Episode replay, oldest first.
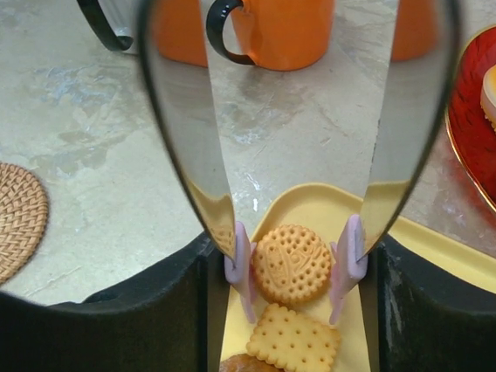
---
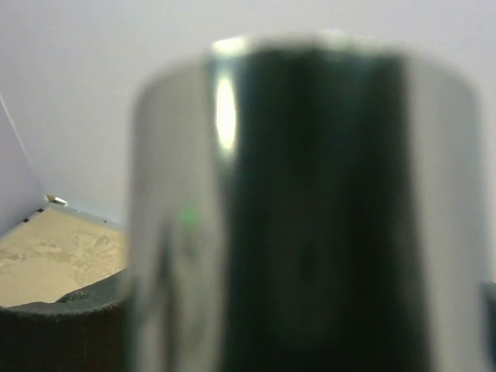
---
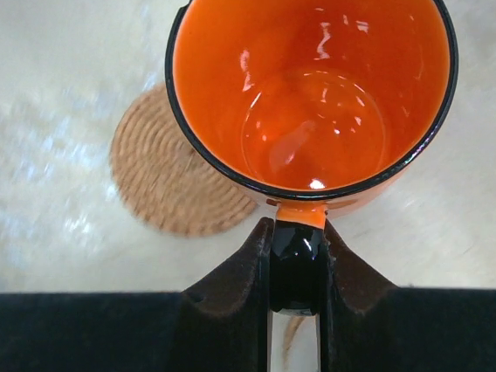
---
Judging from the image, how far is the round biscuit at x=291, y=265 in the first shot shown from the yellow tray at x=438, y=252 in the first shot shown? 9.6 centimetres
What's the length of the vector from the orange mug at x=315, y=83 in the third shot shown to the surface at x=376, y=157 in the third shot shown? 4.3 centimetres
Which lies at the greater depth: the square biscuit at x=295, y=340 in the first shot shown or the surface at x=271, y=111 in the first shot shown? the surface at x=271, y=111 in the first shot shown
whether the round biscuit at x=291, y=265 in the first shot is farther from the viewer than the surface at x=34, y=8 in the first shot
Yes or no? no
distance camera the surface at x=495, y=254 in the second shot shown 39.9 centimetres
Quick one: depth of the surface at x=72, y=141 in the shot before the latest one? 64.9 centimetres
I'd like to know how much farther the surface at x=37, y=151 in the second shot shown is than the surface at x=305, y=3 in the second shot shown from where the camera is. 34.8 centimetres
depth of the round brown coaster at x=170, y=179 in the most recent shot 25.9 centimetres
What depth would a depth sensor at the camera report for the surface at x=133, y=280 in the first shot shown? 9.0 centimetres
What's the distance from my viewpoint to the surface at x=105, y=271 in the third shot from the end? 25.9 centimetres
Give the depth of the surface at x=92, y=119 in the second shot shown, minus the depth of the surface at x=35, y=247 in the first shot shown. 32.5 centimetres
